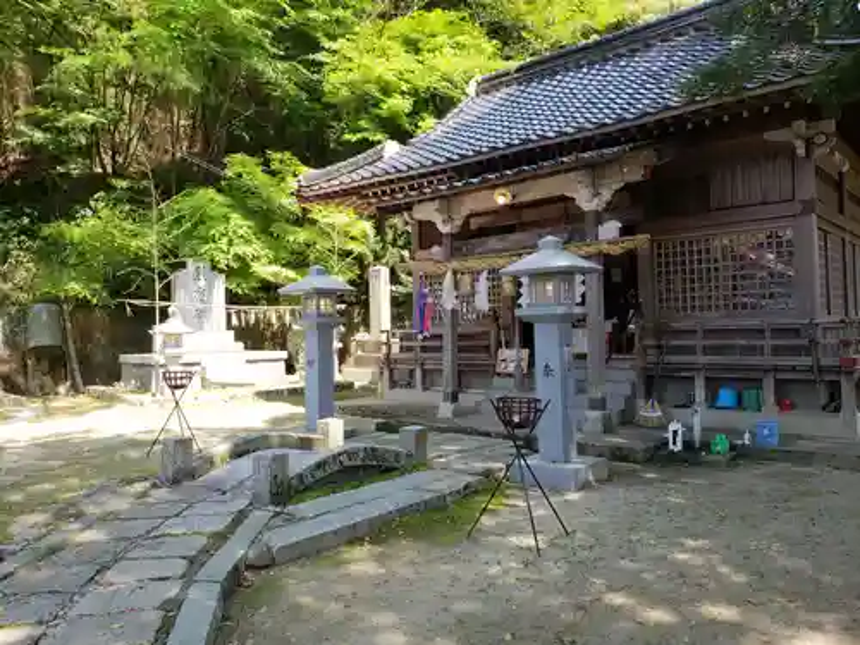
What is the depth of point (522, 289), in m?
7.84
